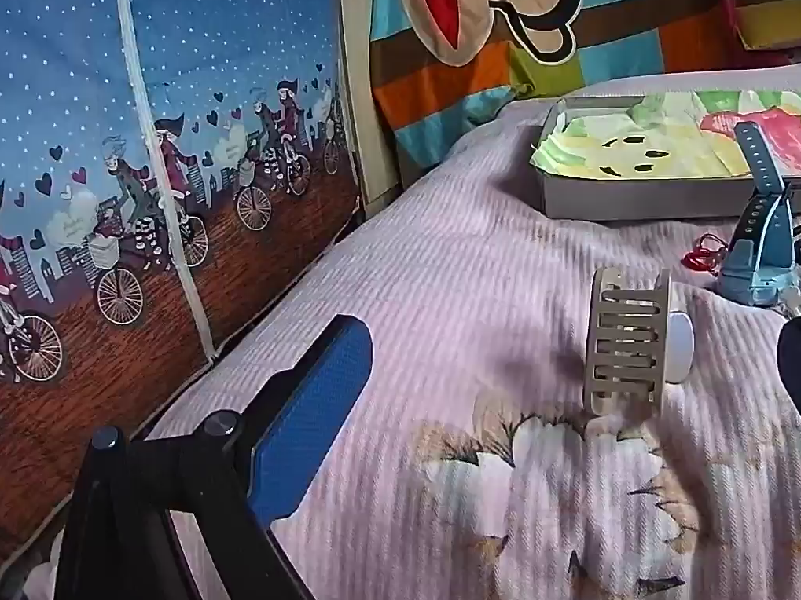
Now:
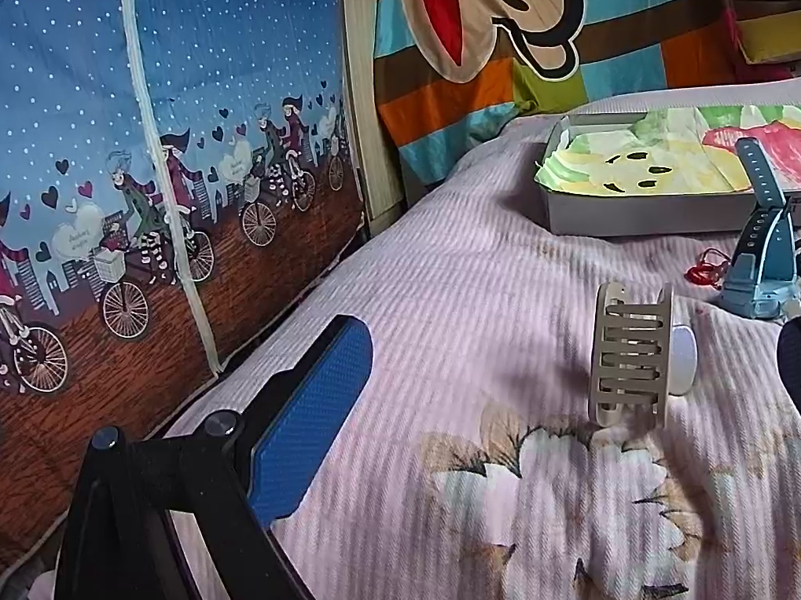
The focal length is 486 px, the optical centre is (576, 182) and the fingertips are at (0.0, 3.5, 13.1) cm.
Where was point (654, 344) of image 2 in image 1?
[650, 331]
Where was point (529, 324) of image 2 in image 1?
[524, 309]
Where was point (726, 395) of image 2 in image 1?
[724, 384]
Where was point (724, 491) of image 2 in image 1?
[721, 482]
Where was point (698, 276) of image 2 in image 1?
[695, 261]
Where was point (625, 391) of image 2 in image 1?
[620, 379]
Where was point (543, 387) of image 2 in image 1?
[538, 374]
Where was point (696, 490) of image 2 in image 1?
[692, 481]
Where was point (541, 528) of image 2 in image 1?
[534, 520]
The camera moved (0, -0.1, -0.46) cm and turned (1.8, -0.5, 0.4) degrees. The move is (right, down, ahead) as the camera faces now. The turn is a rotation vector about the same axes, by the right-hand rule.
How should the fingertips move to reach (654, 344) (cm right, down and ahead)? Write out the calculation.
In image 1: (650, 331)
Lens distortion: small
With the camera's turn undone = (650, 331) rotated by (-1.8, 0.5, -0.4) degrees = (656, 348)
Disparity in y = 348 - 344 = 4 px, too small to triangulate
Depth ≈ 17.4 cm
Right of the camera ≈ 2.9 cm
Down from the camera ≈ 6.1 cm
From the fingertips = (right, down, depth) - fingertips = (2.9, 6.1, 17.4) - (0.0, 3.5, 13.1) = (2.9, 2.6, 4.3) cm
Would closing now pinch that exact spot? no
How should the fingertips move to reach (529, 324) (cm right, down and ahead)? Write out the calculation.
In image 1: (524, 309)
Lens distortion: small
With the camera's turn undone = (524, 309) rotated by (-1.8, 0.5, -0.4) degrees = (529, 326)
Disparity in y = 326 - 324 = 2 px, too small to triangulate
Depth ≈ 24.0 cm
Right of the camera ≈ -2.4 cm
Down from the camera ≈ 7.3 cm
From the fingertips = (right, down, depth) - fingertips = (-2.4, 7.3, 24.0) - (0.0, 3.5, 13.1) = (-2.4, 3.8, 10.9) cm
Would closing now pinch that exact spot? no
